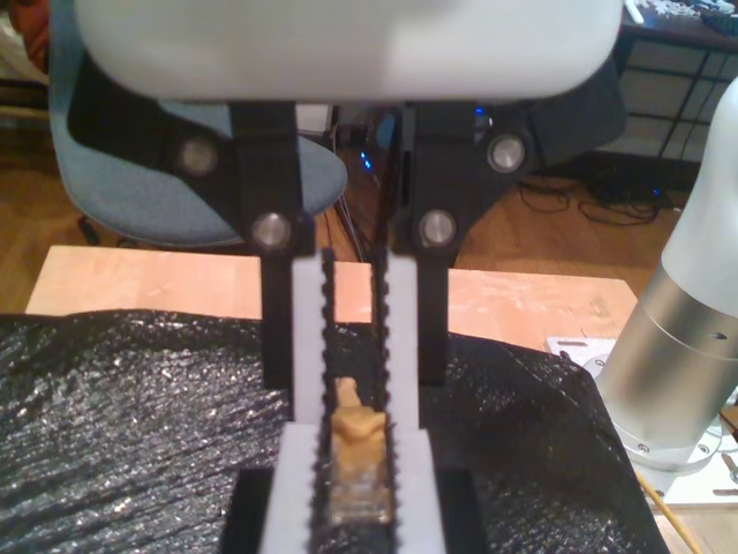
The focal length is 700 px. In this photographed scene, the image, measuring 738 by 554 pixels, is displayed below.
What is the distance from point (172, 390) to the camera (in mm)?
450

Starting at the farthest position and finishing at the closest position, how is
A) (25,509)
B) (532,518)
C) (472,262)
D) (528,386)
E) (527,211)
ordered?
(527,211) → (472,262) → (528,386) → (532,518) → (25,509)

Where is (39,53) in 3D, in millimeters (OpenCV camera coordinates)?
(-732, -506, 1570)

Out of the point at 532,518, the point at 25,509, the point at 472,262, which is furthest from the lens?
the point at 472,262

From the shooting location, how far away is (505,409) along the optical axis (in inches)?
19.39

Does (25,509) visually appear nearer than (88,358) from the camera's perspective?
Yes

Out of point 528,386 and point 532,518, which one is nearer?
point 532,518

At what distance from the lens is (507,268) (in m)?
2.21

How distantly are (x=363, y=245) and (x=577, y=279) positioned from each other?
126.8 centimetres

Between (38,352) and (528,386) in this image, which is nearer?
(38,352)

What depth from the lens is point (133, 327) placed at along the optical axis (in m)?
0.49

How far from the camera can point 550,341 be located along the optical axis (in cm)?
68.0

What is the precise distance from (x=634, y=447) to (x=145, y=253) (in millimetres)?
473

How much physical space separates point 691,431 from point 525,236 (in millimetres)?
1857

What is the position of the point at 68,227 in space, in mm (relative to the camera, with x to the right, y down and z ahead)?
(-822, -148, 1931)

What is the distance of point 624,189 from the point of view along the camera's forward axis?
9.045ft

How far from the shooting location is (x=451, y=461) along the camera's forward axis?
0.45 m

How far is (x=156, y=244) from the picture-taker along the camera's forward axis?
1163mm

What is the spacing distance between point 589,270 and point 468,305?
1695mm

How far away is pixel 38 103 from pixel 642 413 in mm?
1922

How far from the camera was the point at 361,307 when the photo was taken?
0.68 meters

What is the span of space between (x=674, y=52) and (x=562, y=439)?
2.37 metres

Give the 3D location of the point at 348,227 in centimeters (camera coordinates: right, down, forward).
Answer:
(-6.4, -16.1, 207.1)
